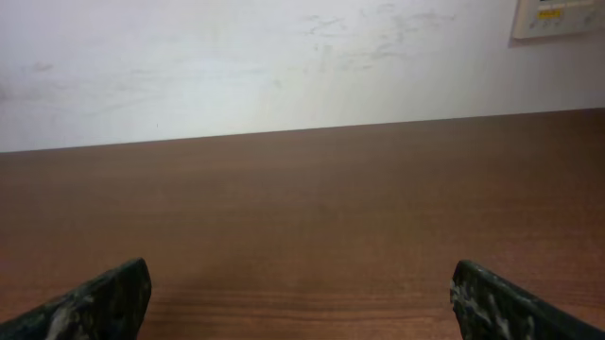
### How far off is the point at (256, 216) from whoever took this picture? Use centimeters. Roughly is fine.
40 cm, roughly.

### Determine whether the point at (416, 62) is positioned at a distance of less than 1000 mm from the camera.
Yes

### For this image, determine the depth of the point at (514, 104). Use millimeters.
Roughly 589 mm.

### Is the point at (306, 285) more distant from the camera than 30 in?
No

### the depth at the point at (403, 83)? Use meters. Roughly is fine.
About 0.58 m.

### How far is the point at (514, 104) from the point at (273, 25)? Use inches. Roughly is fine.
Somewhere around 19 in.

